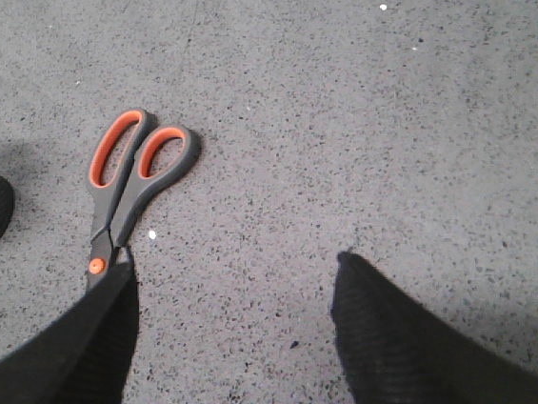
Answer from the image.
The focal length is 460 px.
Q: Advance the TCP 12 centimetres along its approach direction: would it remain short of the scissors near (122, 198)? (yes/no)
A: yes
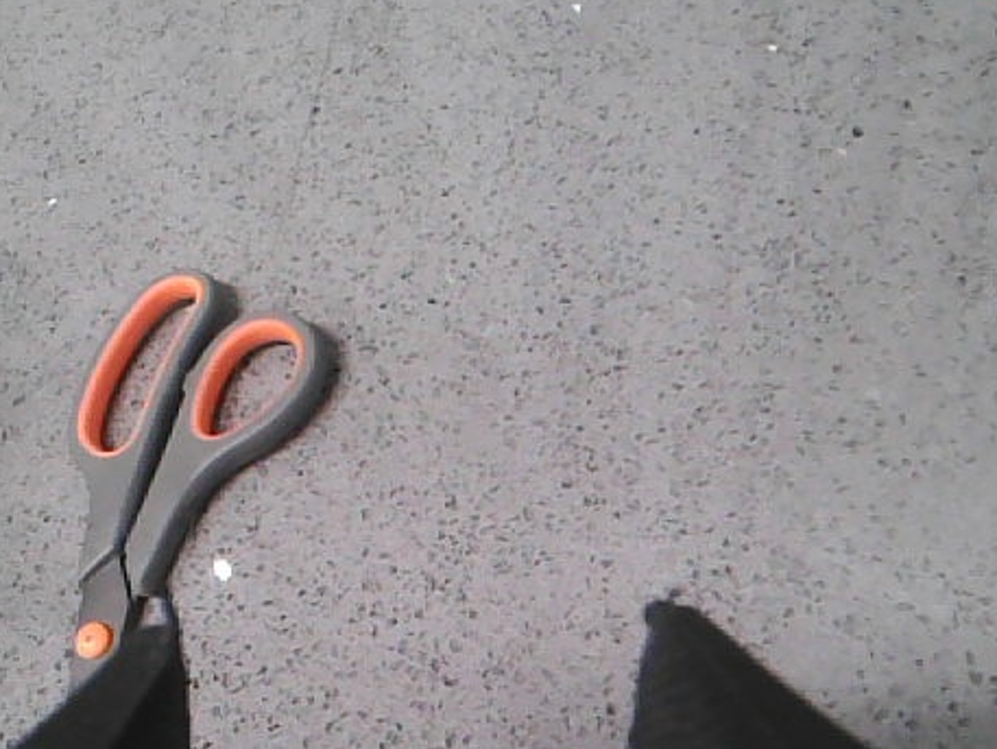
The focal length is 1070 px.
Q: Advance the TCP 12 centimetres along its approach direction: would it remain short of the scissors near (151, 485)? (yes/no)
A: yes
